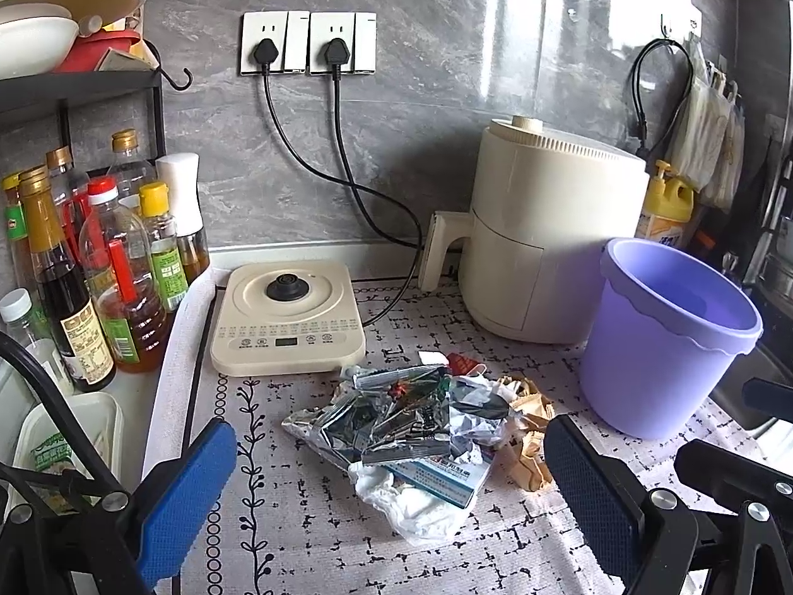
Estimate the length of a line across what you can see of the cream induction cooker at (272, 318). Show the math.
Physical size ≈ 17.0 cm
Edge pixels: (217, 322), (358, 313)
Size in pixels = √((358 - 217)² + (322 - 313)²) = 141 px
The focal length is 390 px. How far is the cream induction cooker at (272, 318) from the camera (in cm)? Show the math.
Depth = focal length × physical size / size in pixels = 390 × 17.0 / 141 = 47.0 cm
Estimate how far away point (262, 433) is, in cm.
34.0
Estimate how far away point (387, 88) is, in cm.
47.1
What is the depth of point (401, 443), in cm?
27.0
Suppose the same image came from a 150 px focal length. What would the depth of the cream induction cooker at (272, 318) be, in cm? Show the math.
Depth = focal length × physical size / size in pixels = 150 × 17.0 / 141 = 18.1 cm
